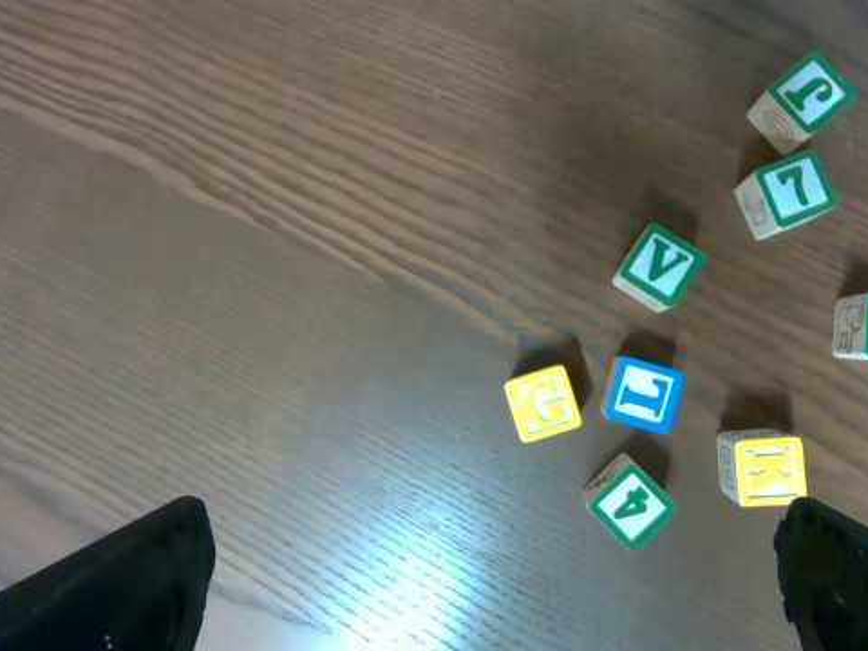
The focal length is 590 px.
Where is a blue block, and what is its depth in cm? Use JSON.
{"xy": [642, 387], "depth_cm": 27.2}
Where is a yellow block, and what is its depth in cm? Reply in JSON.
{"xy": [539, 391], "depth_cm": 27.6}
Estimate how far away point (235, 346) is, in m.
0.32
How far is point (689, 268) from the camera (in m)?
0.27
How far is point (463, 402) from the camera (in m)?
0.31
